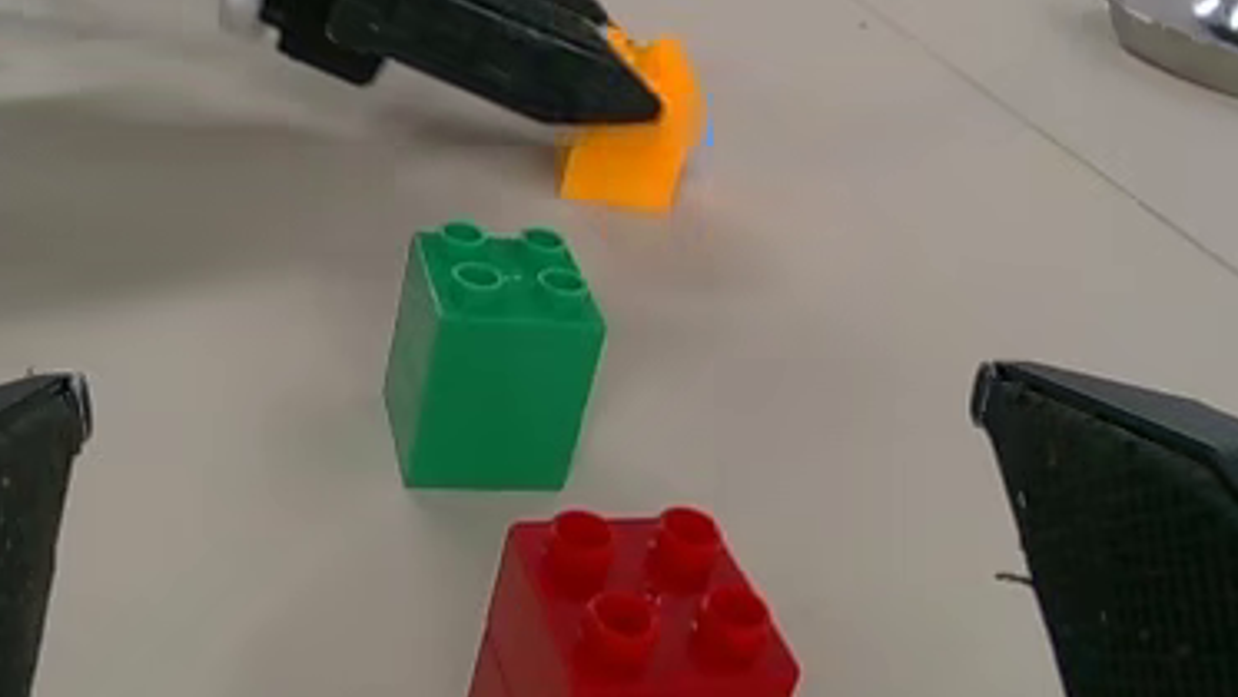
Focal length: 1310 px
If you crop this photo a little at a time from the top edge, which of the red cube seen at [638, 668] or the green cube seen at [496, 340] gets cut off first? Answer in JSON. Answer: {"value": "the green cube"}
If objects in the photo were listed from top to bottom, which of the green cube seen at [496, 340] or the red cube seen at [638, 668] would come later? Answer in JSON. Answer: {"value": "the red cube"}
